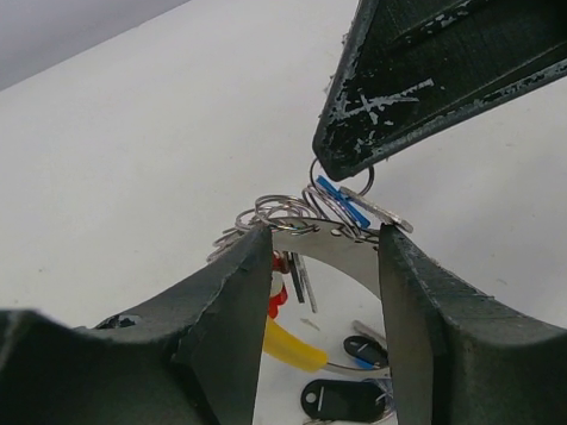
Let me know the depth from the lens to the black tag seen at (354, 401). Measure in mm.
263 millimetres
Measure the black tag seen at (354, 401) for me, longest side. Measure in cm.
4.8 centimetres
